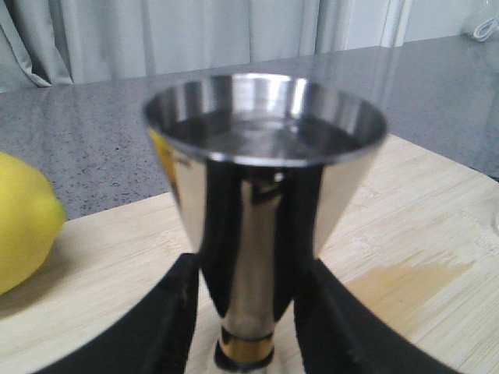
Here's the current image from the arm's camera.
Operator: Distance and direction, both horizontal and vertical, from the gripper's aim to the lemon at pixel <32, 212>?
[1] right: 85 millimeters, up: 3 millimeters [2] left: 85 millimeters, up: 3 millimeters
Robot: [2]
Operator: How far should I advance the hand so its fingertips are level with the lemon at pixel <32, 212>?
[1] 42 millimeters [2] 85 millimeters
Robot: [1]
